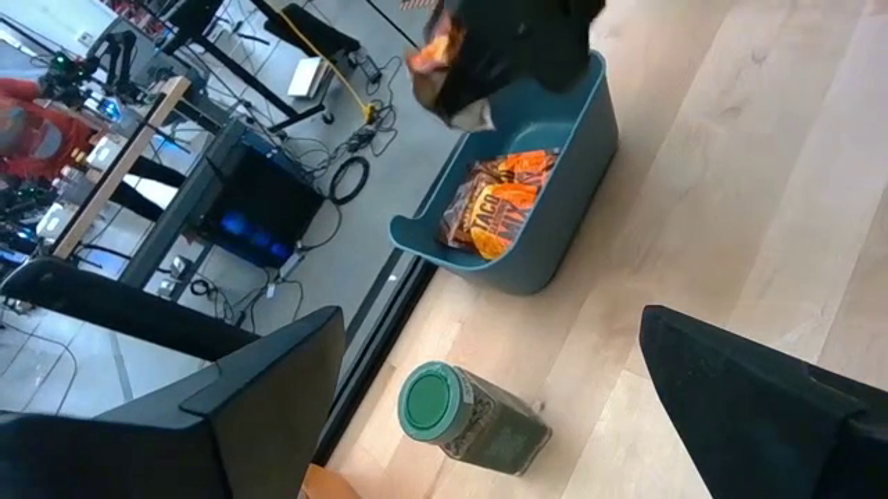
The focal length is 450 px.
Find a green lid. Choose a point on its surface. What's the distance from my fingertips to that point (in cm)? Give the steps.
Where the fingertips would meet: pixel (489, 332), depth: about 11.0 cm
Green lid: pixel (458, 415), depth: about 24.2 cm
Ahead = object depth - fingertip depth = 24.2 - 11.0 = 13.2 cm
Right of the fingertips: about -0.4 cm
Down from the fingertips: about 6.8 cm
Distance = sqrt(ahead^2 + right^2 + down^2) = sqrt(13.2^2 + (-0.4)^2 + 6.8^2) = 14.9 cm
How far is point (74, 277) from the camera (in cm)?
125.1
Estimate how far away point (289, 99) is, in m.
3.178
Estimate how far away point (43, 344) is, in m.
3.394
